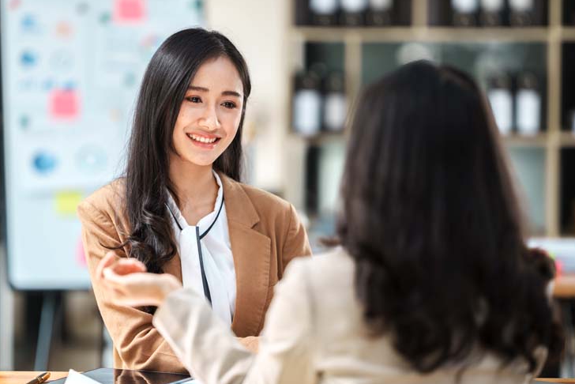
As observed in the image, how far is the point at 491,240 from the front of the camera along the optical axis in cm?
174

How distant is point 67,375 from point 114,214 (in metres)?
0.48

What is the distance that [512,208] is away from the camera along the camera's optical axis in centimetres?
180

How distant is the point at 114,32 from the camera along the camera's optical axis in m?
5.50

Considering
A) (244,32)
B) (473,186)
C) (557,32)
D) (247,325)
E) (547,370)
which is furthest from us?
(244,32)

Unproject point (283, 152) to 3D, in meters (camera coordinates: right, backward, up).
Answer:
(-0.02, -7.40, 0.21)

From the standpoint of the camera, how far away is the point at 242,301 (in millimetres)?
3111

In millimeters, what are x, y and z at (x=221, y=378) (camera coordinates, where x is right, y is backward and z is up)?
(-92, -1950, -261)

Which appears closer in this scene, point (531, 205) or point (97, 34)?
point (97, 34)

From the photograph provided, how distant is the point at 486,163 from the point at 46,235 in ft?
12.8

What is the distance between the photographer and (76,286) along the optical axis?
5.46 meters

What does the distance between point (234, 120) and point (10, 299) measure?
107 inches

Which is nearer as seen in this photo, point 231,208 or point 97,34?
point 231,208

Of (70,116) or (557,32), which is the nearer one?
(70,116)

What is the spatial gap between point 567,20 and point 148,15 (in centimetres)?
268

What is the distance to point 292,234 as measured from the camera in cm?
335

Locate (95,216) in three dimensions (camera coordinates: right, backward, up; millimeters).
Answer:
(-421, -3047, -53)

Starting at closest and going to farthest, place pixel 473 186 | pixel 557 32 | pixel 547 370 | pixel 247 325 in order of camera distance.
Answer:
pixel 473 186 → pixel 247 325 → pixel 547 370 → pixel 557 32

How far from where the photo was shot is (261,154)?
28.0 ft

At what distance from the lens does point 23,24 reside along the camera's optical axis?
5391mm

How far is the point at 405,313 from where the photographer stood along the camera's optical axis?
5.64ft

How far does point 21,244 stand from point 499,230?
12.7 feet

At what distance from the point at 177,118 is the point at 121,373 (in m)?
0.68
